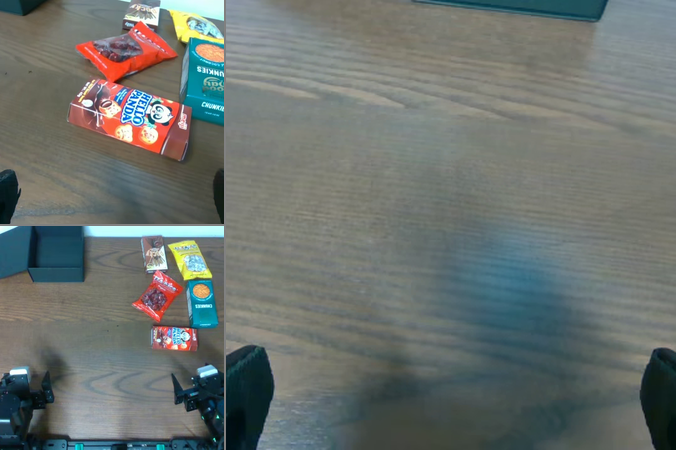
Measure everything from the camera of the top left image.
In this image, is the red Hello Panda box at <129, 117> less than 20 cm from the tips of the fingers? Yep
